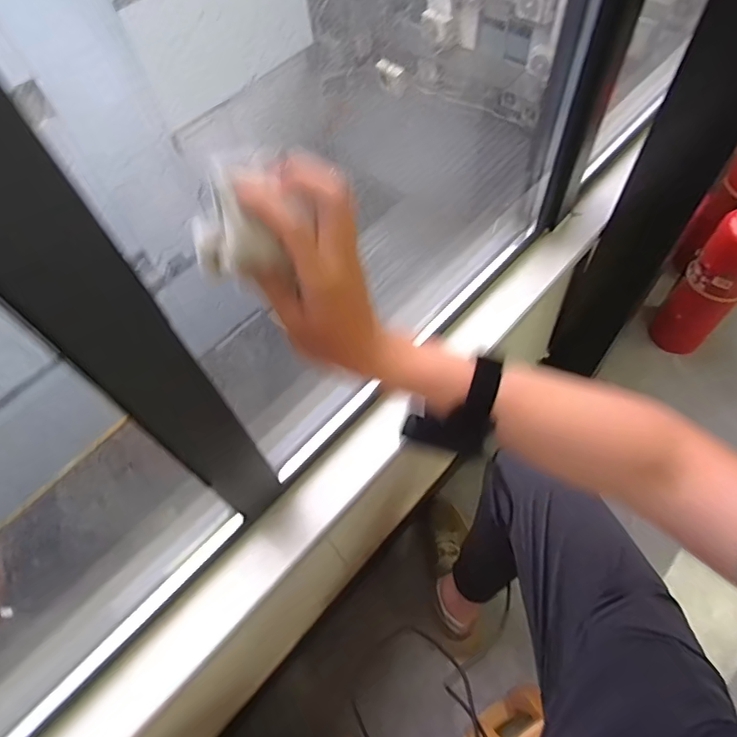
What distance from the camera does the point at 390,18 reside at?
0.757m

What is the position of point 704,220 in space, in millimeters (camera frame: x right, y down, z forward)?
(953, -425, 1408)

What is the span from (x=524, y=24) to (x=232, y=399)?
67.0 cm

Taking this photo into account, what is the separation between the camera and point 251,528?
69.0 cm

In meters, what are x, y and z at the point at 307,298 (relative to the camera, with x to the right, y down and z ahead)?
(-0.041, -0.049, 0.339)

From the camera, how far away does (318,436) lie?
69.7cm

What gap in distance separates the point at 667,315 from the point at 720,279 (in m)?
0.168

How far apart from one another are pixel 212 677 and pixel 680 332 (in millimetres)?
1339

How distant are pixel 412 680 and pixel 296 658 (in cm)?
25.7

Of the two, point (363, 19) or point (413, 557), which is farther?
point (413, 557)

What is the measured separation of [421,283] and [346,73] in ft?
1.341

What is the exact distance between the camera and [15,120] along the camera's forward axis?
0.228 m

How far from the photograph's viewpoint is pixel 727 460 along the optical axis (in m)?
0.343

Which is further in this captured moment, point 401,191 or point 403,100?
point 401,191

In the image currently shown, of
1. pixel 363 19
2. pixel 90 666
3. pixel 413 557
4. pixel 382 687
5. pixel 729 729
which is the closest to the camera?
pixel 729 729

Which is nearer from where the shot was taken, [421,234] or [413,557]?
[421,234]

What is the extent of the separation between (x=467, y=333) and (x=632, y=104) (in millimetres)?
624

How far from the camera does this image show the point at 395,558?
1.273 m

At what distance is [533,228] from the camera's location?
0.897 metres

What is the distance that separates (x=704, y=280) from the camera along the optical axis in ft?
3.950

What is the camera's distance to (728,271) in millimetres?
1155

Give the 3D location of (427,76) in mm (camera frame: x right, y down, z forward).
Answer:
(95, -472, 789)

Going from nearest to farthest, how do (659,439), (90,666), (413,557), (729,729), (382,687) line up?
(659,439) → (729,729) → (90,666) → (382,687) → (413,557)
